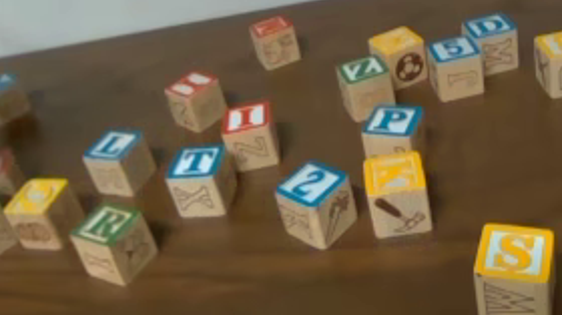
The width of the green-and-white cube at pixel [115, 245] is 4.3 centimetres.
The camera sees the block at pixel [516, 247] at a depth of 27.8 centimetres.
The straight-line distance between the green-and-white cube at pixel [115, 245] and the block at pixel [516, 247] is 20.0 centimetres.
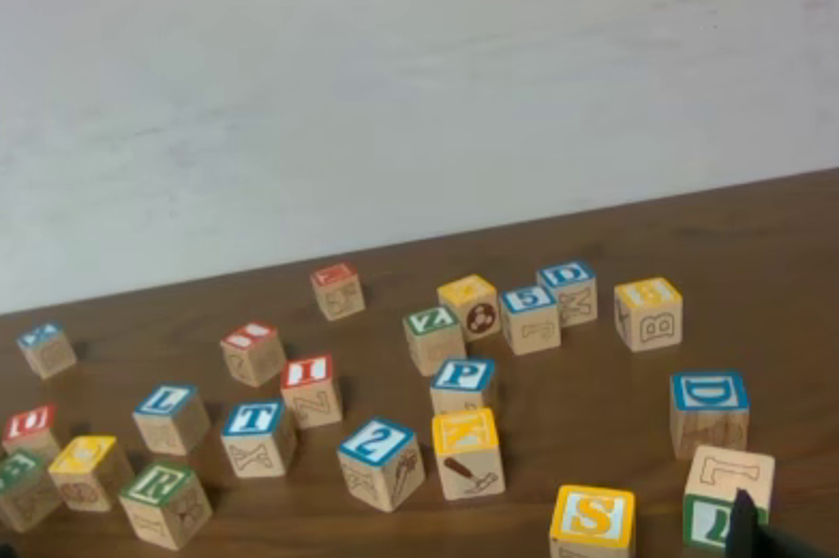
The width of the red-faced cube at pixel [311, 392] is 3.2 centimetres.
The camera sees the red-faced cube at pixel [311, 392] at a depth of 40.3 centimetres.
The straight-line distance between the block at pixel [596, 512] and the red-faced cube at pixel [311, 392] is 18.1 centimetres.
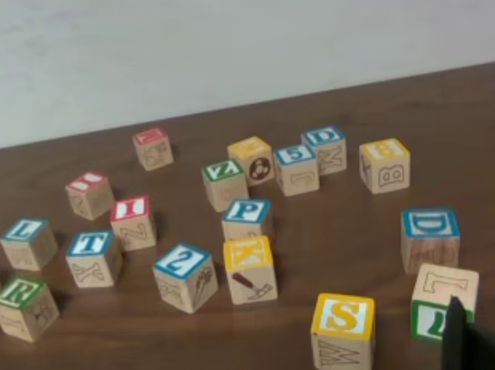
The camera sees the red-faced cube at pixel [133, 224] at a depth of 40.3 centimetres.
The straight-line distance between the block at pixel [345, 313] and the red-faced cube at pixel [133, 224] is 18.1 centimetres.
